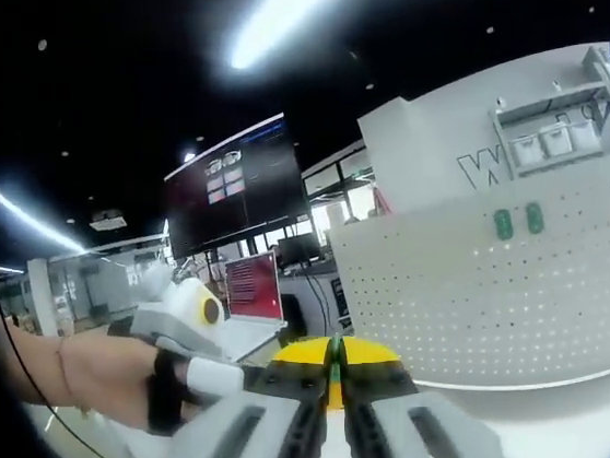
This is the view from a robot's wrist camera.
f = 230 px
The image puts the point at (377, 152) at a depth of 2.87m.
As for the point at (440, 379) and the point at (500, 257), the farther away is the point at (440, 379).
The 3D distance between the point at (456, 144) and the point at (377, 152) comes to 1.06m.
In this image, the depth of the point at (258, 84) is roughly 2.04m.
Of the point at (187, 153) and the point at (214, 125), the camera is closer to the point at (214, 125).
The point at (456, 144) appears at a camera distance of 2.18m.
